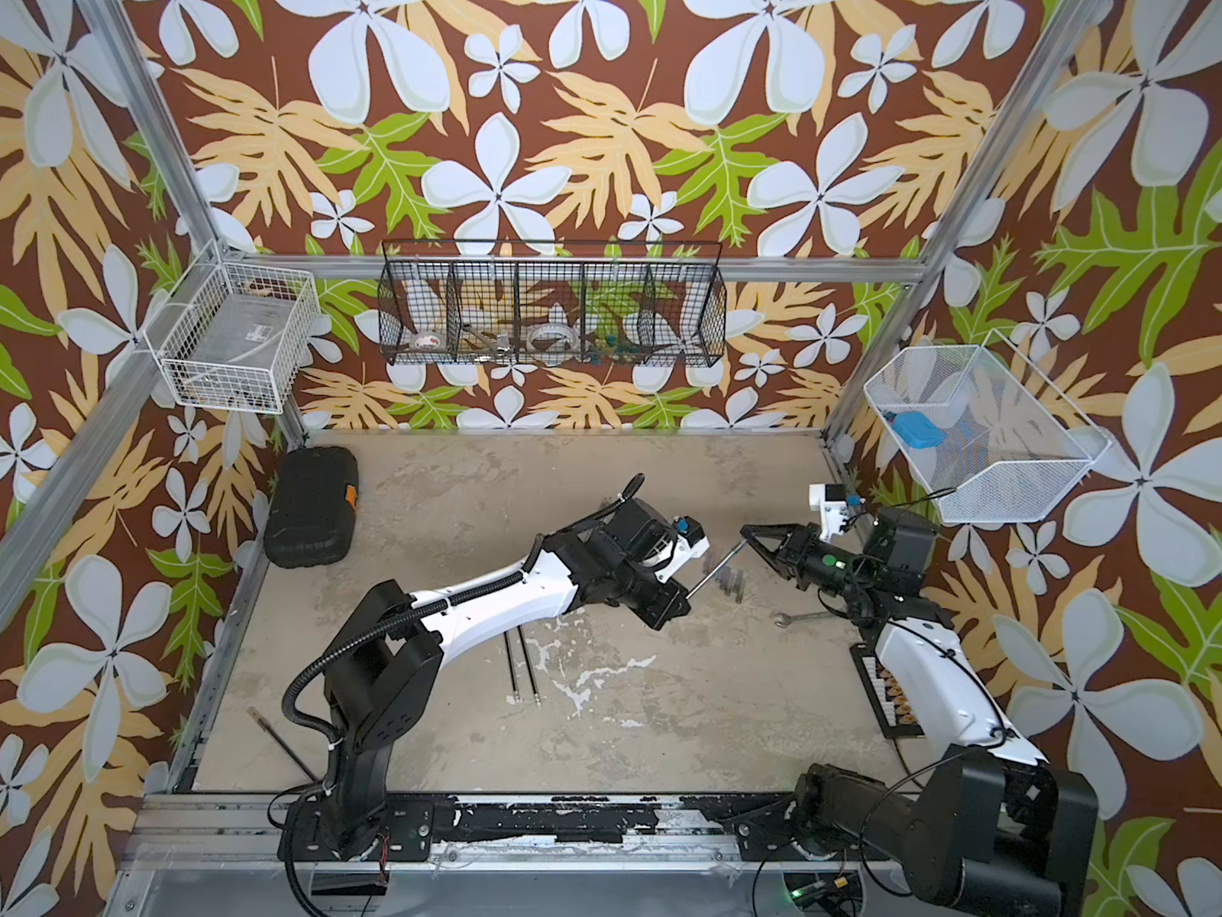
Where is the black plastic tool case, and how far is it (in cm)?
(312, 511), 101.6 cm
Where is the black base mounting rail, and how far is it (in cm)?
(747, 828), 75.5 cm
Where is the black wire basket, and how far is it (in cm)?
(635, 304), 99.2 cm
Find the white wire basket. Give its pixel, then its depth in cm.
(241, 338), 86.9 cm
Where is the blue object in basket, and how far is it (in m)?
(920, 432), 0.869 m
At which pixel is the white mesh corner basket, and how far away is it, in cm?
(1013, 445), 78.7 cm
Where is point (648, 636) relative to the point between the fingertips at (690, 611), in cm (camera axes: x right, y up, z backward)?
-3.4, -7.1, -13.3
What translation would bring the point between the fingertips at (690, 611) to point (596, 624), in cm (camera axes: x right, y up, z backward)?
-11.9, -5.5, -14.9
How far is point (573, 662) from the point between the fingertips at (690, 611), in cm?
21.9
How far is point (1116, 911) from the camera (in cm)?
63.8
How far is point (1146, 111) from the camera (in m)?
0.62
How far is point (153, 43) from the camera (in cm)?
72.9
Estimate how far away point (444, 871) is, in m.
0.73
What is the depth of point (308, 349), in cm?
110.1
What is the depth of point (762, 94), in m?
0.77
